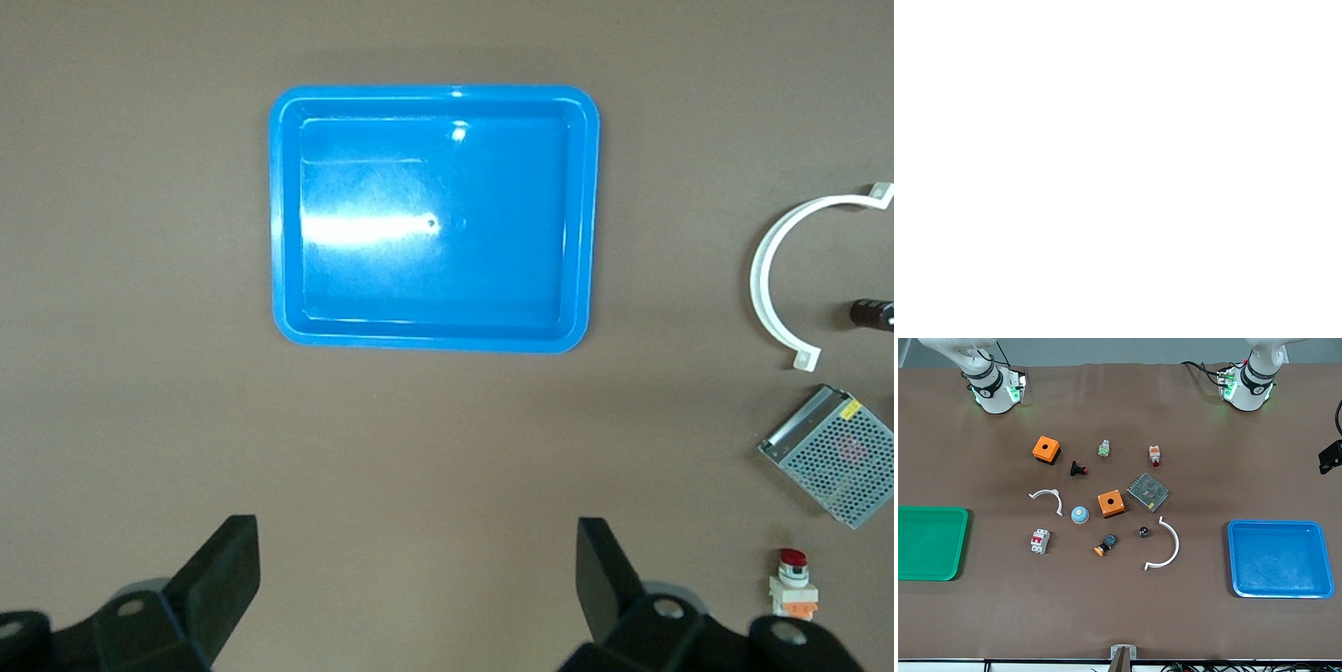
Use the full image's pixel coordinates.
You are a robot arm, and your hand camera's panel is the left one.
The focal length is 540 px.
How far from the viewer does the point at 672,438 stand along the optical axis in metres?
0.596

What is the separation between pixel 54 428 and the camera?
646 mm

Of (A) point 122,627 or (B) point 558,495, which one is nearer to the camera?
(A) point 122,627

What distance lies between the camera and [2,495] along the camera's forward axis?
0.663 m

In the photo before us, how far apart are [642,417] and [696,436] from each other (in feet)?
0.204

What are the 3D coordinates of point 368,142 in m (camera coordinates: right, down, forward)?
(-0.088, -0.211, 0.572)

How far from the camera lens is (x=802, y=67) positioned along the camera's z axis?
53.4 centimetres

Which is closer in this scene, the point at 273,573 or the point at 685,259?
the point at 685,259

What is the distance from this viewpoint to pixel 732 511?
604mm

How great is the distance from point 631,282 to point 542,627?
415 millimetres

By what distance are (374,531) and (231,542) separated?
534 millimetres

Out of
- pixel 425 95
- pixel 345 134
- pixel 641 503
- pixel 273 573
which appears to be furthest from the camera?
pixel 273 573

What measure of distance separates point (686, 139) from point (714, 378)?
25.3cm

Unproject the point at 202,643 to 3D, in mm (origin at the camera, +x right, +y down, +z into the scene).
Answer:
(-55, 66, 117)

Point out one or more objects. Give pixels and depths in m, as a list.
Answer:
- blue tray [433, 95]: 0.536 m

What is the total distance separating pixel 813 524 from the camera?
60.0 cm

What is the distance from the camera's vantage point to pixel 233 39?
0.567 m

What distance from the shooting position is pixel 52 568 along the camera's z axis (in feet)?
2.212
